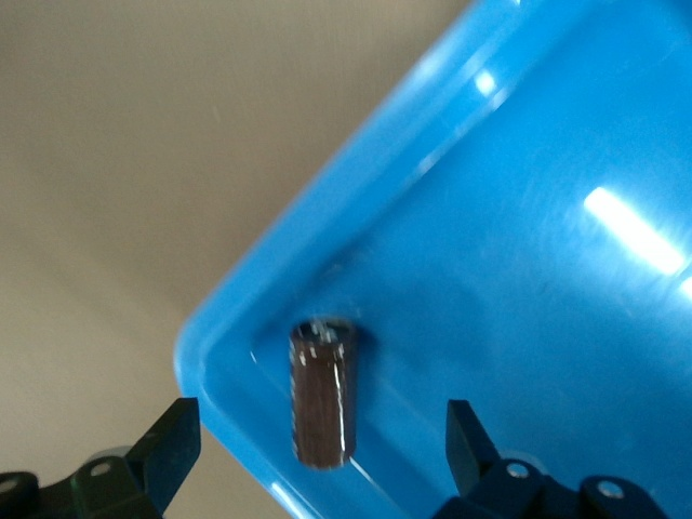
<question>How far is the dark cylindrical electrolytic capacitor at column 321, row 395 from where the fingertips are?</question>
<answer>0.4 in</answer>
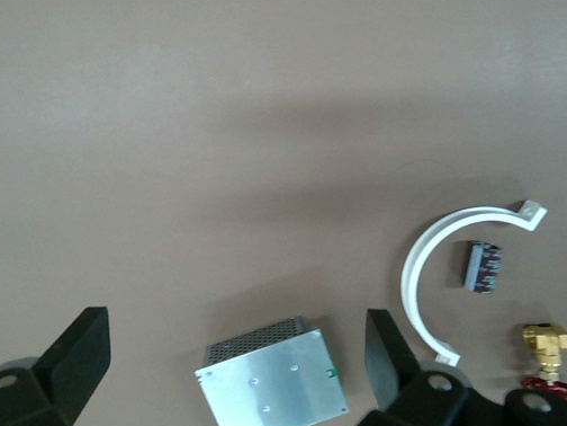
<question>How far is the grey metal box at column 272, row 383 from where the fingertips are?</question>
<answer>12.1 in</answer>
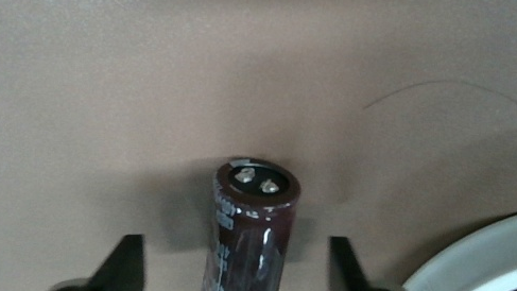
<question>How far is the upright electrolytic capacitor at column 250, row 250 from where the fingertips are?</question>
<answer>1.4 in</answer>
